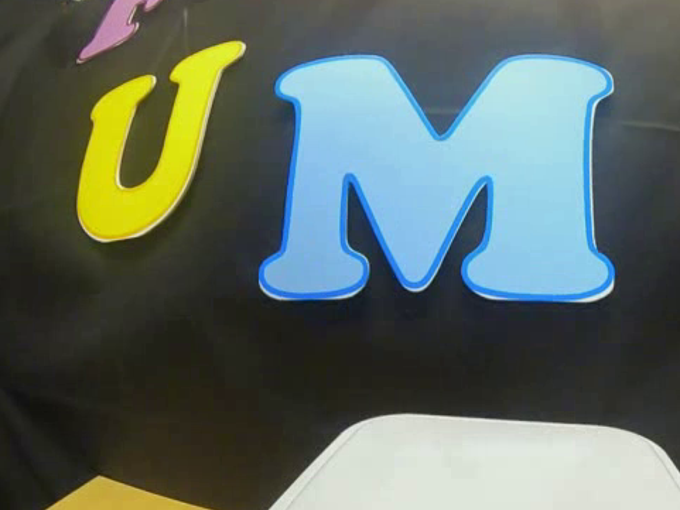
Question: Given the spot at column 325, row 221 and the spot at column 358, row 475, return the one closer to the camera. Answer in a sentence.
Answer: It looks like the spot at column 358, row 475 is nearer.

Question: Estimate the distance from the camera to the spot at column 266, row 263. Answer in a sentence.
Answer: That's 48.1 centimetres.

Question: Say the depth of the spot at column 518, row 27. Tell me briefly.
Answer: Approximately 43.0 centimetres.

Question: distance the spot at column 632, row 112 and the spot at column 325, row 221
Tell me briefly.
Answer: Roughly 33.6 centimetres.

